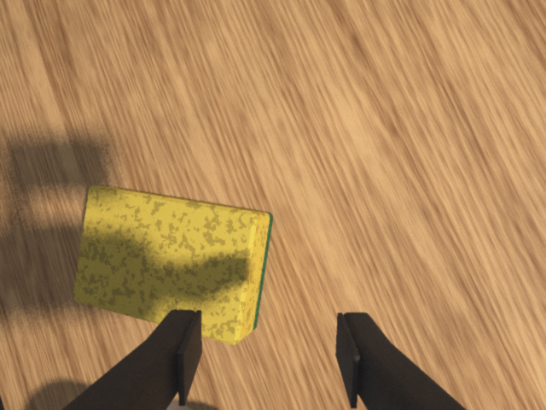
Input: From the camera's viewpoint, is the sponge @ (173,259) closer in than the spot at (9,41)?
Output: Yes.
Input: From the camera's viewpoint, is the spot at (252,360) closer in than the spot at (78,6)?
Output: Yes.
Input: From the camera's viewpoint, is the spot at (45,25) closer in than the spot at (232,172)?
Output: No.
Input: Distance, the spot at (166,158) to the sponge @ (173,259)?
Output: Approximately 7.6 centimeters.
Input: What's the distance between the spot at (252,360) and the spot at (78,6)?
Output: Approximately 28.0 centimeters.
Input: Could you work out the distance between the spot at (232,172) and the spot at (45,25)?
Output: Approximately 19.5 centimeters.
Input: The spot at (9,41) to the spot at (225,9), how far?
Output: Approximately 18.5 centimeters.
